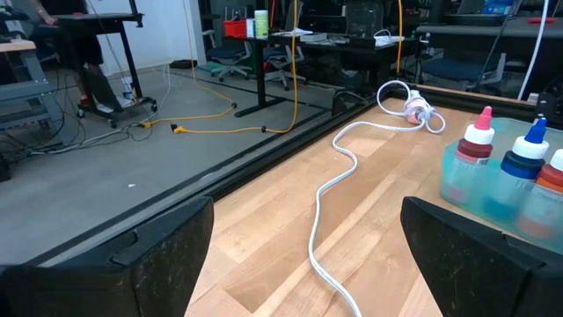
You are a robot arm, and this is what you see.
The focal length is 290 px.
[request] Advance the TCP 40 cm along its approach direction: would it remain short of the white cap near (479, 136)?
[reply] nope
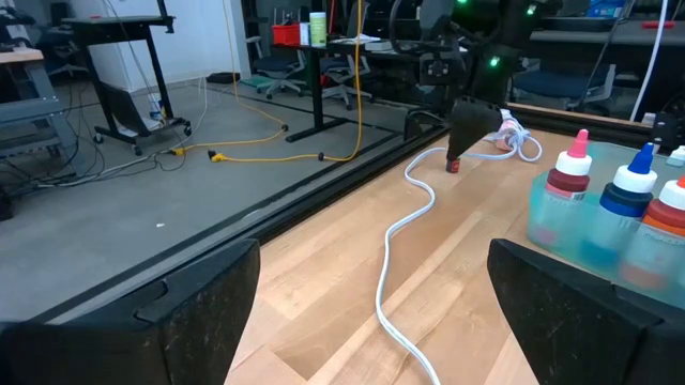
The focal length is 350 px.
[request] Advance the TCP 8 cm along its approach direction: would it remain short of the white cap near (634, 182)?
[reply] yep
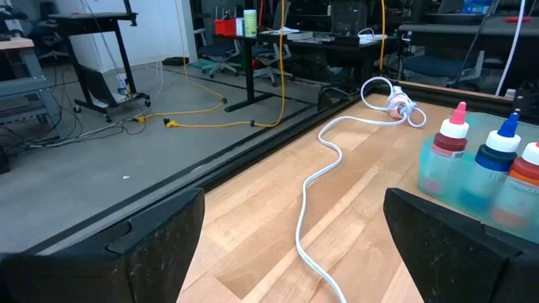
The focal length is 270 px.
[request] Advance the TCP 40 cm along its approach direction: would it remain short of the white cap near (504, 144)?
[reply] nope
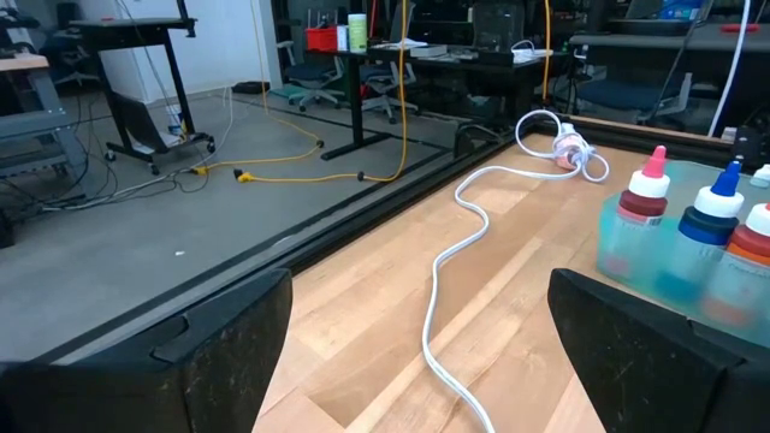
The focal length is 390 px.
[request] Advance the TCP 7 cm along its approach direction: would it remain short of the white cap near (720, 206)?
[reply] yep
